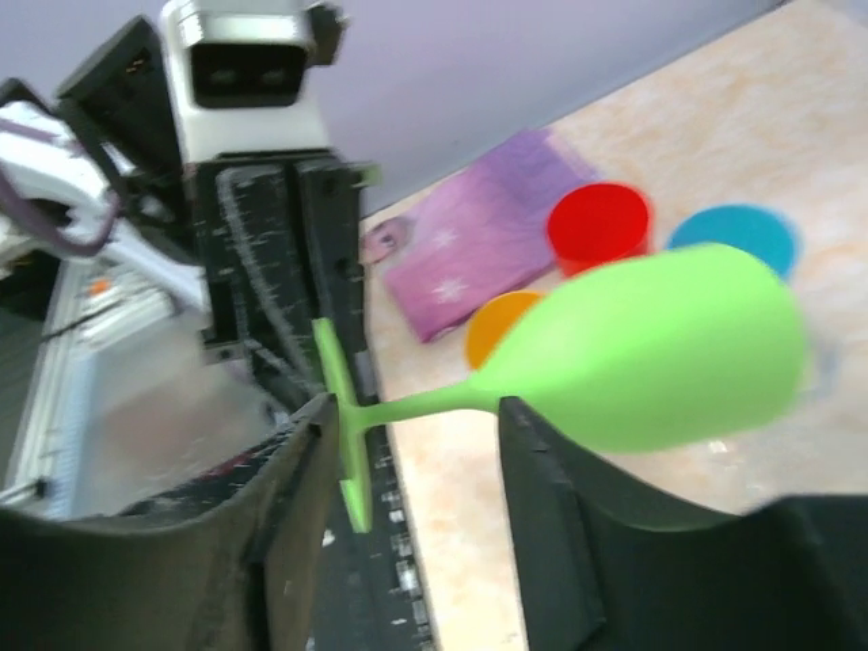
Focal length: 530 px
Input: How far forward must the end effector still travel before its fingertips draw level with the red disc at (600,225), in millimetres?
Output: ~286 mm
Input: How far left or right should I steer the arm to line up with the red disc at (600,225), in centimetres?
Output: Right 15 cm
